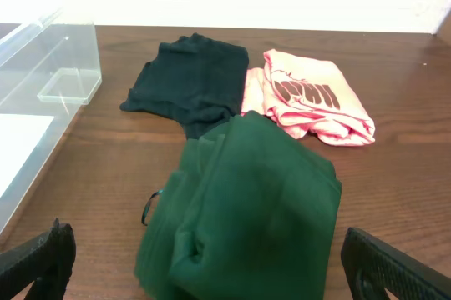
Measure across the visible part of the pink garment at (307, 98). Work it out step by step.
True span ≈ 15.6 cm
Opposite edges: (245, 86), (364, 110)
Span in pixels = sqrt((364 - 245)^2 + (110 - 86)^2) = 121 px
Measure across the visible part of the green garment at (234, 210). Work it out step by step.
True span ≈ 13.9 cm
Opposite edges: (161, 198), (333, 227)
Span in pixels = sqrt((333 - 161)^2 + (227 - 198)^2) = 174 px
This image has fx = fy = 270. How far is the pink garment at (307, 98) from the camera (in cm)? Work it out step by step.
Depth = focal length * true span / span in pixels = 270 * 15.6 / 121 = 34.8 cm
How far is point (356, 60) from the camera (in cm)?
48.7
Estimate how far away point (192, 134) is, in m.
0.323
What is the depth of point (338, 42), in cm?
54.0
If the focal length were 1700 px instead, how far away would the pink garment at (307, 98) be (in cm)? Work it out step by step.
Depth = focal length * true span / span in pixels = 1700 * 15.6 / 121 = 219.2 cm
